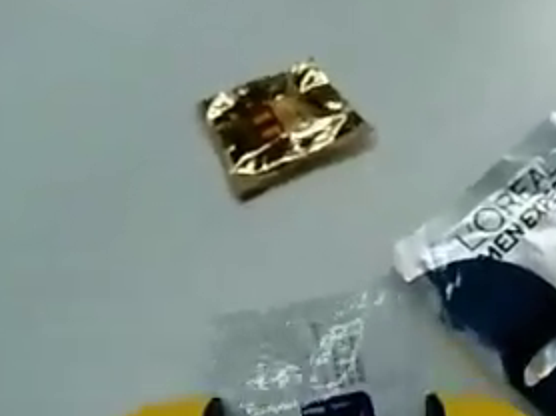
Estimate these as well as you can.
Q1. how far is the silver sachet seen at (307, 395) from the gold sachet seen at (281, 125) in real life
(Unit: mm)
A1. 114 mm.

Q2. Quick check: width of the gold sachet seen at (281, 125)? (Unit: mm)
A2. 62 mm.

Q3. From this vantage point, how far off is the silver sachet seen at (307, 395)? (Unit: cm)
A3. 12.4 cm.

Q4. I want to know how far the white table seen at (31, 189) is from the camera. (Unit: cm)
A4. 17.9 cm.

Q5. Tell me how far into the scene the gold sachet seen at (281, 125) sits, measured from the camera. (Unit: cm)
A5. 18.4 cm.

